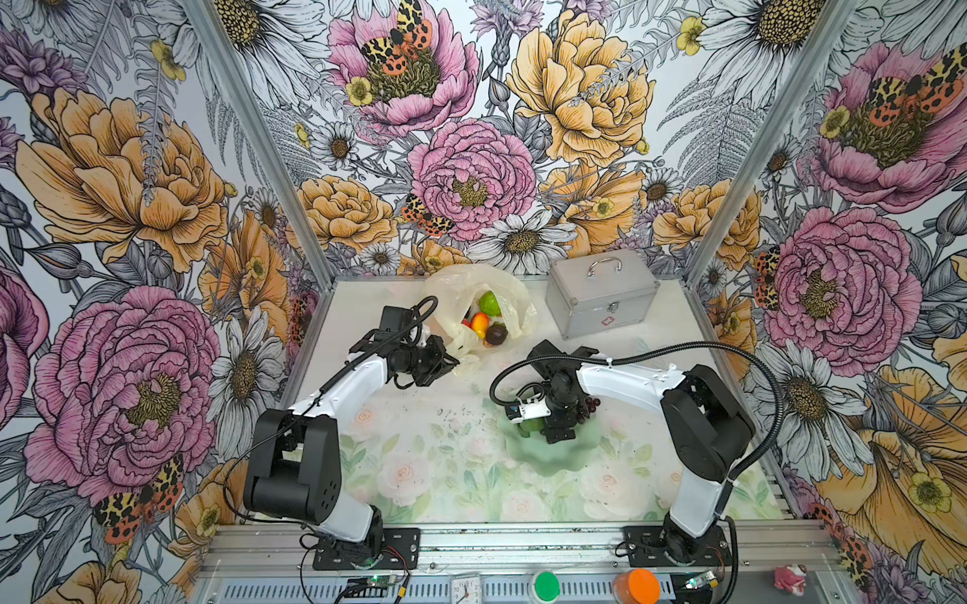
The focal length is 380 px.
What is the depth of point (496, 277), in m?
1.048
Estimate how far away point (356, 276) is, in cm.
129.7
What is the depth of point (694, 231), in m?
1.161
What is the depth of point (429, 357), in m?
0.794
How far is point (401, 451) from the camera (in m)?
0.879
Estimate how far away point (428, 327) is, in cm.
89.6
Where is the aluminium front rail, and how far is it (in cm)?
(465, 549), 76.4 cm
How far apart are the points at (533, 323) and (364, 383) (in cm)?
54.8
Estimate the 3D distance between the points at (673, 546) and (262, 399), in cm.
94.0
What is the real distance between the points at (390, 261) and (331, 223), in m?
0.209
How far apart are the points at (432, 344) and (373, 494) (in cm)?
34.6
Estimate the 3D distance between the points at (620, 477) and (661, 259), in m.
0.726
